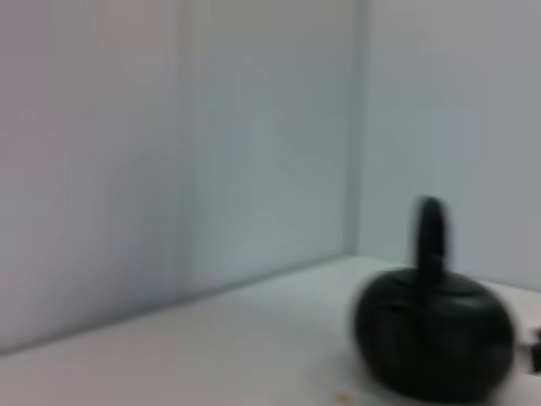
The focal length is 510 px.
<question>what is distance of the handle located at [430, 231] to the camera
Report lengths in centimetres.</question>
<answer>The distance between the lens and the handle located at [430, 231] is 39.7 centimetres.</answer>
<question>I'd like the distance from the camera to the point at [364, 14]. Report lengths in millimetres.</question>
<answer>The camera is separated from the point at [364, 14] by 877 millimetres.</answer>
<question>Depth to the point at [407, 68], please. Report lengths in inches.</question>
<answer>The point at [407, 68] appears at a camera distance of 33.5 inches.</answer>
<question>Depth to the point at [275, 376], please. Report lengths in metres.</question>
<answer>The z-distance from the camera to the point at [275, 376] is 0.437 metres.</answer>
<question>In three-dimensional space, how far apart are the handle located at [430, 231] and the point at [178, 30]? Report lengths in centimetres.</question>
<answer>A straight line from the handle located at [430, 231] to the point at [178, 30] would be 34.6 centimetres long.</answer>
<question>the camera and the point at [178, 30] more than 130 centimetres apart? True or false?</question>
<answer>false</answer>
